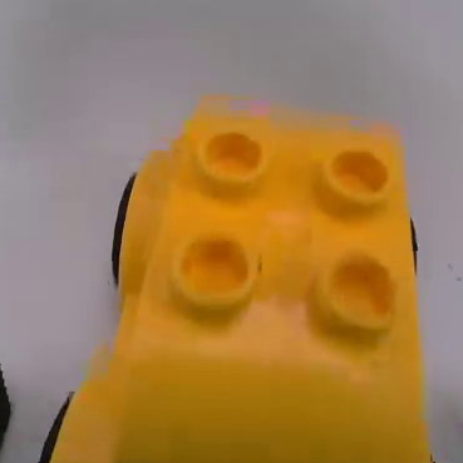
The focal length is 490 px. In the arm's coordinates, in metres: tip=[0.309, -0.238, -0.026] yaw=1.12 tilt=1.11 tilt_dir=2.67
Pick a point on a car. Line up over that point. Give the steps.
Car: pixel (280, 402)
Going straight down, the gripper lands at: (242, 383)
Offset right in the picture ≈ 0.004 m
Offset up in the picture ≈ -0.013 m
Picture right, in the arm's axes = (cos(yaw), sin(yaw)) = (cos(1.12), sin(1.12)) = (0.436, 0.900)
Picture up, in the arm's axes = (-sin(yaw), cos(yaw)) = (-0.900, 0.436)
Move = offset right × picture right + offset up × picture up = 0.004 × (0.436, 0.900) + (-0.013) × (-0.900, 0.436) = (0.013, -0.002) m
New position = tip + move = (0.309, -0.238) + (0.013, -0.002) = (0.322, -0.240) m
Distance to move = √(0.013² + (-0.002)²) = 0.013 m
Lined up before moving (within 0.02 m)? 0.013 < 0.02, so yes
